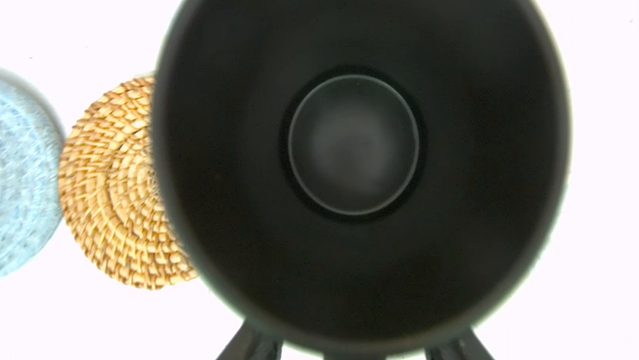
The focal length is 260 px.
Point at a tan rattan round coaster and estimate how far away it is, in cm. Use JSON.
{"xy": [112, 205], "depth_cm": 14.4}
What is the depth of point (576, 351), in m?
0.15
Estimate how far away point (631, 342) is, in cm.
15.1
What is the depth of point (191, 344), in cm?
14.6
